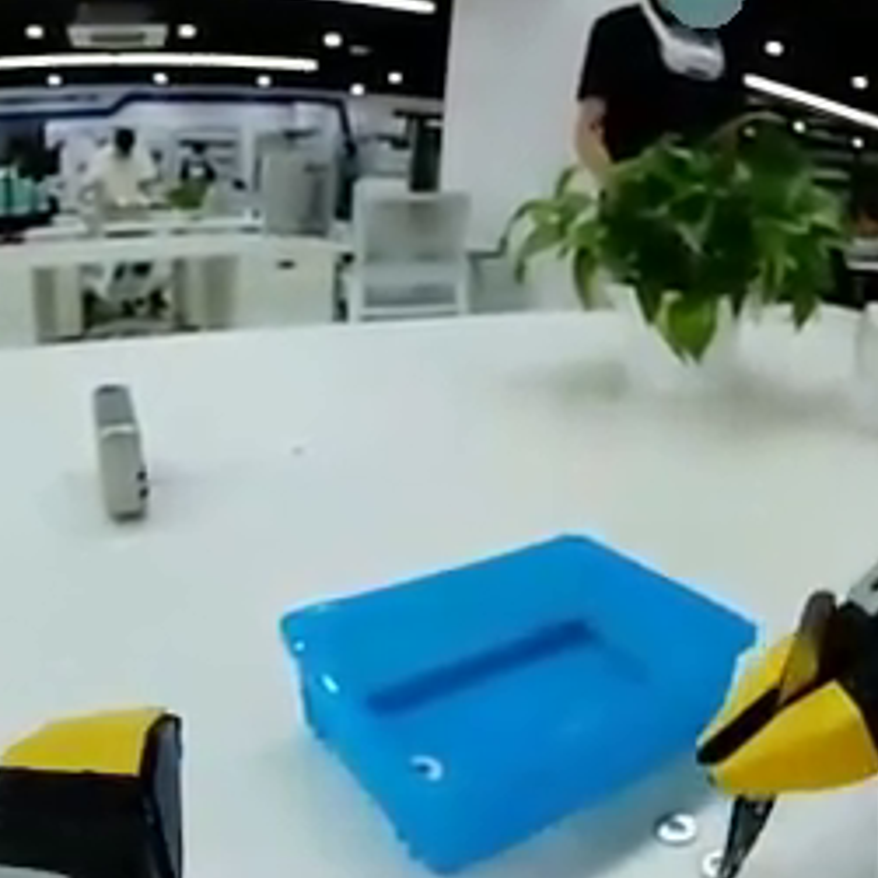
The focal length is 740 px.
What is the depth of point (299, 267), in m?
2.699
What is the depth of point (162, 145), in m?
4.654
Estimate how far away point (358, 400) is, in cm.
77.8
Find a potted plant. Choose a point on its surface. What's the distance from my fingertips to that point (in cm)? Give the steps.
Where the fingertips would meet: at (564, 716), depth ≈ 11.6 cm
Potted plant: at (715, 229), depth ≈ 74.2 cm
Forward = object depth - fingertip depth = 74.2 - 11.6 = 62.6 cm
Right of the fingertips ≈ 17.4 cm
Down from the fingertips ≈ -20.5 cm
Total distance = sqrt(forward^2 + right^2 + down^2) = sqrt(62.6^2 + 17.4^2 + (-20.5)^2) = 68.1 cm
